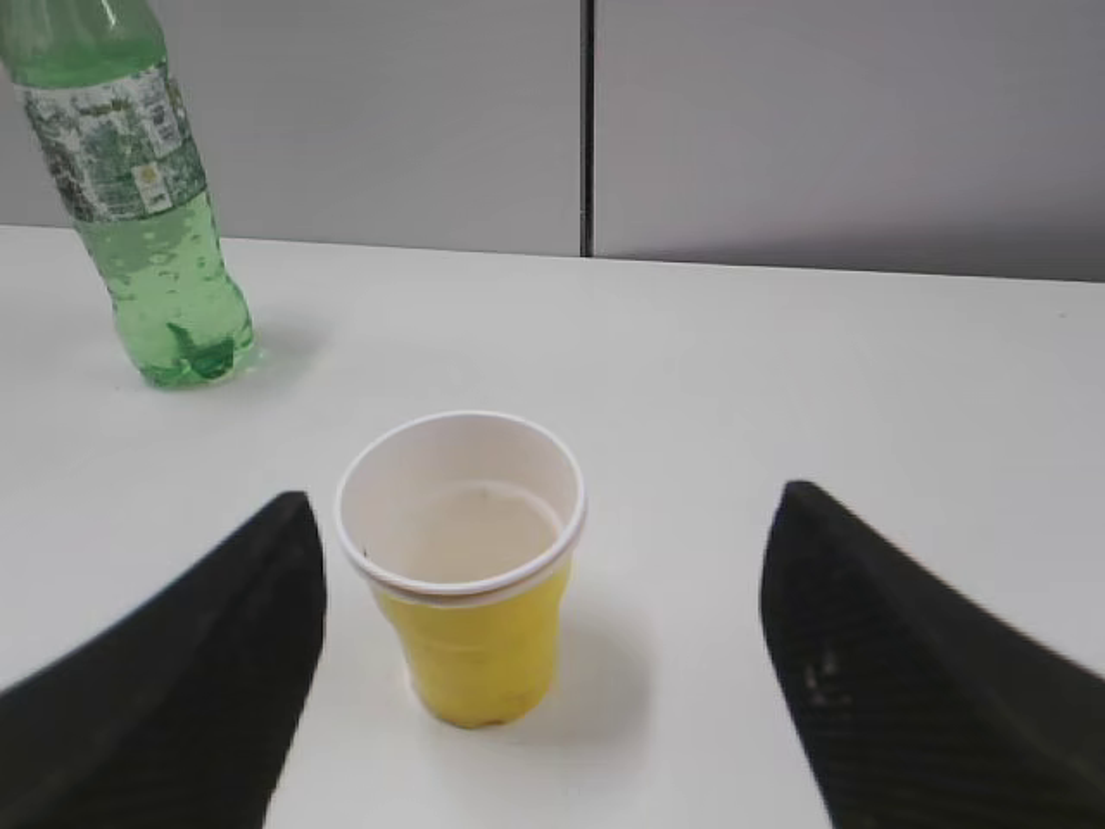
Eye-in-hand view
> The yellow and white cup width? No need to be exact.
About 6 centimeters.
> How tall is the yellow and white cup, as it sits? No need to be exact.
About 8 centimeters.
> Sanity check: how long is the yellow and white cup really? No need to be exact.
About 10 centimeters.
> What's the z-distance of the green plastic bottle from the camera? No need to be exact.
About 32 centimeters.
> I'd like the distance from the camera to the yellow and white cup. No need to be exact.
About 28 centimeters.
